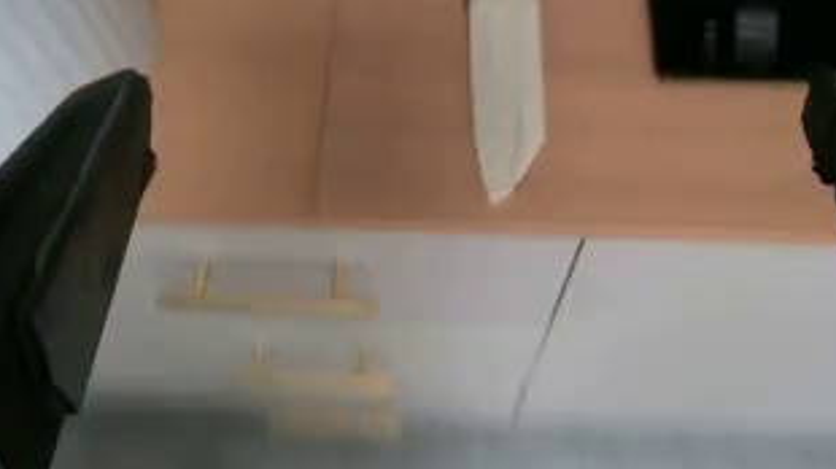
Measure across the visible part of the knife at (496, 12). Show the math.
True span ≈ 3.9 cm
Endpoints: (470, 13), (538, 12)
Apparent span = √((538 - 470)² + (13 - 12)²) = 68 px
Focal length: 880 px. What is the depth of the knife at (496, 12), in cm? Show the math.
Distance = focal length × true span / apparent span = 880 × 3.9 / 68 = 50.5 cm
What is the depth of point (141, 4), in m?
0.495
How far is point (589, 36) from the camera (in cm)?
52.0
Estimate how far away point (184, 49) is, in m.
0.525
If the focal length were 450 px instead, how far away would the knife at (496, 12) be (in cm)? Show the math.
Distance = focal length × true span / apparent span = 450 × 3.9 / 68 = 25.8 cm
